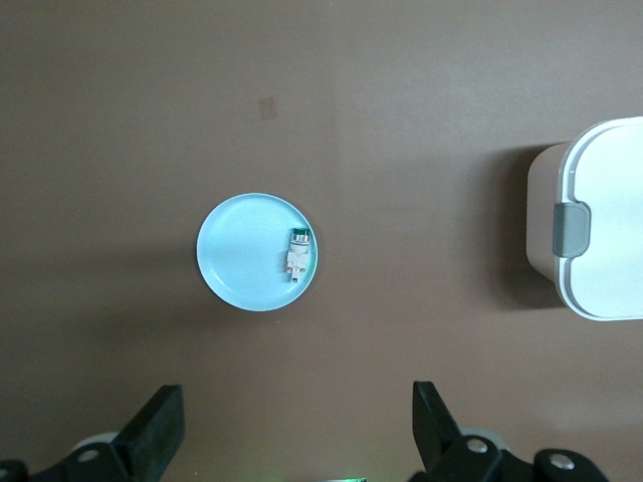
Q1. How far away along the pointing direction is the component at x=298, y=254 from the gripper fingertips? Report lengths in meters. No need to be exact.
A1. around 0.42 meters

Q2. You're looking through the wrist camera. How would you move to aim straight at the box at x=604, y=231? Report lengths in meters. No need to be exact.
A2. right 0.33 meters and up 0.05 meters

Q3. how far do the fingers have to go forward to get to the box at x=604, y=231
Report lengths in meters. No need to be exact.
A3. around 0.29 meters

